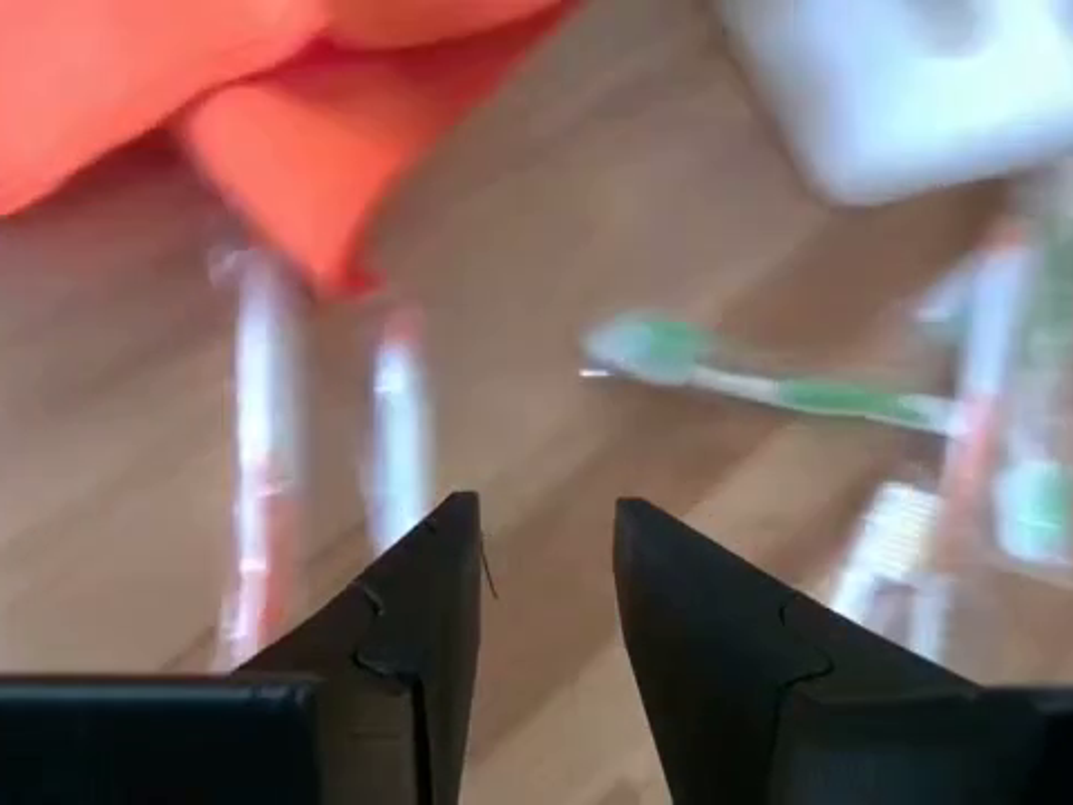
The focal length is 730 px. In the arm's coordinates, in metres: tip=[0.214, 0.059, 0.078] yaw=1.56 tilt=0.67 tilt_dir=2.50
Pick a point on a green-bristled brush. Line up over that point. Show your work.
Green-bristled brush: at (647, 347)
Spot straight below the gripper: (402, 536)
Offset right in the image ≈ 0.066 m
Offset up in the image ≈ 0.050 m
Image right, in the arm's axes = (cos(yaw), sin(yaw)) = (cos(1.56), sin(1.56)) = (0.011, 1.000)
Image up, in the arm's axes = (-sin(yaw), cos(yaw)) = (-1.000, 0.011)
Move = offset right × image right + offset up × image up = 0.066 × (0.011, 1.000) + 0.050 × (-1.000, 0.011) = (-0.049, 0.067) m
Goal = tip + move = (0.214, 0.059) + (-0.049, 0.067) = (0.165, 0.126) m
Distance to move = √((-0.049)² + 0.067²) = 0.083 m
Lined up to begin with (within 0.02 m)? 0.083 ≥ 0.02, so no
